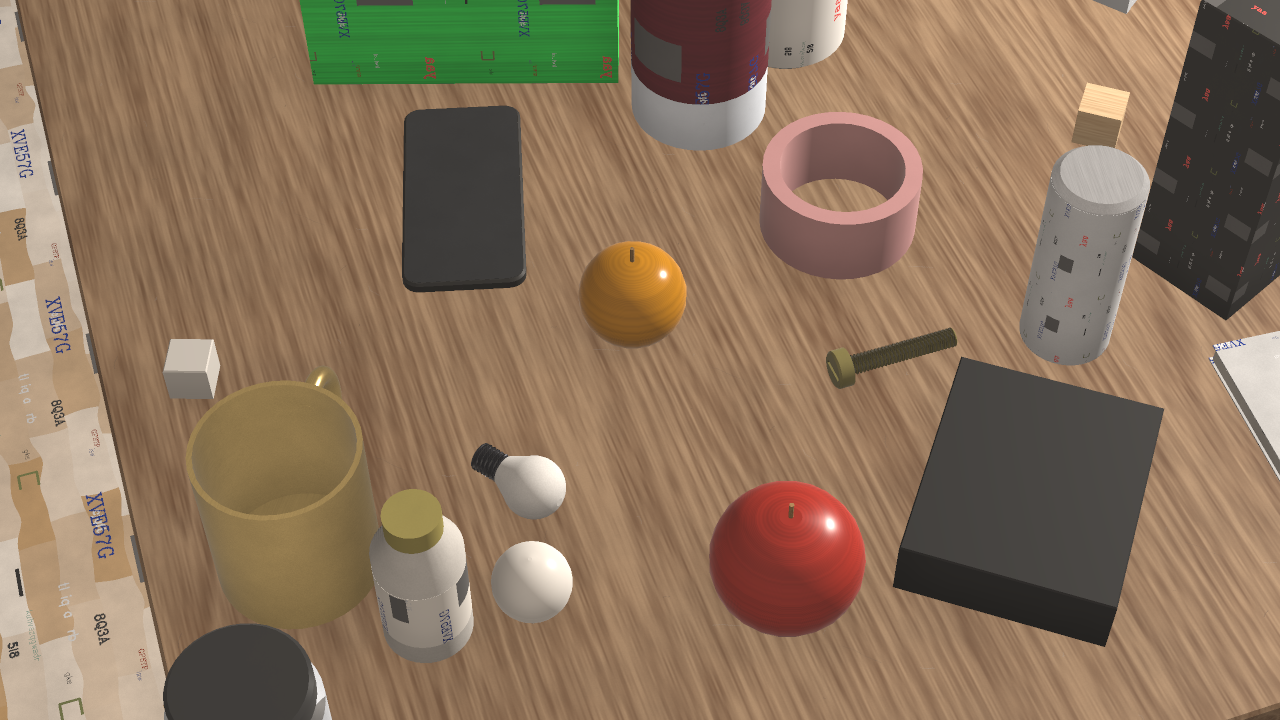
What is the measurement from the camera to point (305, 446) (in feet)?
3.569

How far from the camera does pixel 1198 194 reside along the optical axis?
45.81 inches

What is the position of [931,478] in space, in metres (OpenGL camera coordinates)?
(0.156, -0.064, -1.084)

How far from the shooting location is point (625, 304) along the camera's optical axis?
3.775ft

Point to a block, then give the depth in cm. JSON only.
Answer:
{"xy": [191, 369], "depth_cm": 115.1}

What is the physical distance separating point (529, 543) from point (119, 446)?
0.259 metres

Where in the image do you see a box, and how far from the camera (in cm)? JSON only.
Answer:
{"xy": [1030, 501], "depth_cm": 107.4}

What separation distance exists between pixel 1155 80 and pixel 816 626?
512 mm

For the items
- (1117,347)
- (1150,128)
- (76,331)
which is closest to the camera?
(1117,347)

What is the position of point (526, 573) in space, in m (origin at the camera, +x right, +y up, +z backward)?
(-0.058, -0.110, -1.042)

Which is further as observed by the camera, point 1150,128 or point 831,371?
point 1150,128

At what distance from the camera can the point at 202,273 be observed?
48.54 inches

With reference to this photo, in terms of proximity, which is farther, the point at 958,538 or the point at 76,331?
the point at 76,331

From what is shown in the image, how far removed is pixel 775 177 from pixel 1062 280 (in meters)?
0.189

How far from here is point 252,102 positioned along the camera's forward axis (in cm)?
133.1

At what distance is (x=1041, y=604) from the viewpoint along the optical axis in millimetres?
1050

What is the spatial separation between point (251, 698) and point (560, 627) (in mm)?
219

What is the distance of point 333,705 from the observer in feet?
3.410

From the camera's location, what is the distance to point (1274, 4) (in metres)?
1.079
